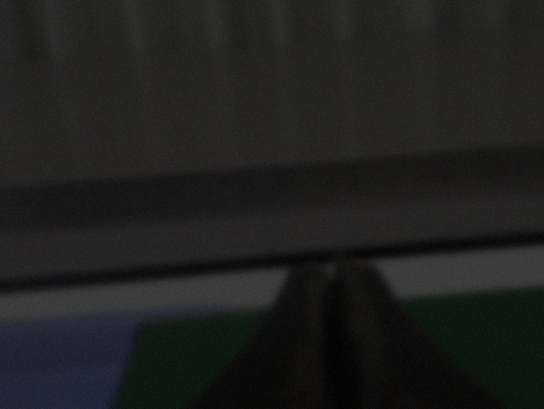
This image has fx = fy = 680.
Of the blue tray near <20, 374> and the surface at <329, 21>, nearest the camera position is the blue tray near <20, 374>.
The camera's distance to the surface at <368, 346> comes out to 3 inches.
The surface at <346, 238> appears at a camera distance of 24 inches.
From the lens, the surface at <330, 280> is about 5 inches away.
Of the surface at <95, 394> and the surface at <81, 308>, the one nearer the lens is the surface at <95, 394>.
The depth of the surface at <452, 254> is 23 inches.
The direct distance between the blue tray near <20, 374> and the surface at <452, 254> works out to 13 inches.
